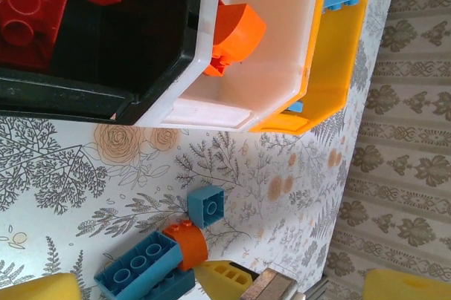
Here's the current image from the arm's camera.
How far does the hand need to go straight ahead to be even with the long blue lego near [129, 278]? Reply in plain English. Answer: The remaining forward travel before the fingers are even with the long blue lego near [129, 278] is 9.6 centimetres.
Does the orange lego near [188, 237] lie closer than 40 centimetres to the tips of the claw? Answer: yes
Relative to the hand, does the small blue lego near [207, 200] fall on the left or right? Reply in plain English. Answer: The lateral correction needed for the small blue lego near [207, 200] is to the left.
Is the long blue lego near [129, 278] to your left, gripper-wise? Answer: yes
